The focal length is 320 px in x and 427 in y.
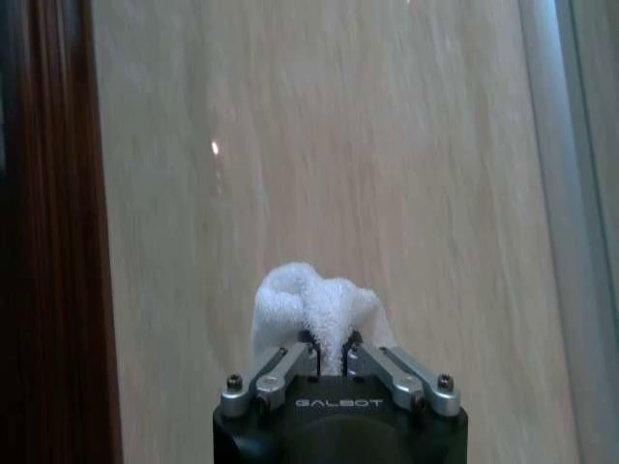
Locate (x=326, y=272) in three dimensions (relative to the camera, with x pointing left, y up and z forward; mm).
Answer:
(-11, -24, 294)

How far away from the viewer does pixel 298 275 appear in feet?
0.72

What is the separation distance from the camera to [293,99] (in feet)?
0.98

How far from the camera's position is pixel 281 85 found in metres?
0.30

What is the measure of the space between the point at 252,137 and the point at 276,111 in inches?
1.13

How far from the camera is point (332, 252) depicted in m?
0.29

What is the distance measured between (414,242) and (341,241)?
70 millimetres

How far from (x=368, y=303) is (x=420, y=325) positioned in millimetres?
109

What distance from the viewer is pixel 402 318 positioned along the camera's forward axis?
0.30 m

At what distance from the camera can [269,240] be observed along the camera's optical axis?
0.945 ft

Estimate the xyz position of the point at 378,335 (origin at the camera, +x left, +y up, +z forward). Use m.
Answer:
(-0.044, -0.051, 0.217)

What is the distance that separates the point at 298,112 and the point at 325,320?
0.16 m

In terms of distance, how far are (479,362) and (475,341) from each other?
0.051ft

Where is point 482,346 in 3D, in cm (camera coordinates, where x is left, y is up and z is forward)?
(-16.0, -7.8, 30.1)

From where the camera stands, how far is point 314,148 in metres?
0.30

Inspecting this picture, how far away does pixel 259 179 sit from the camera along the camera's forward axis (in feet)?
0.95

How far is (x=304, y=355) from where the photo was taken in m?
0.17
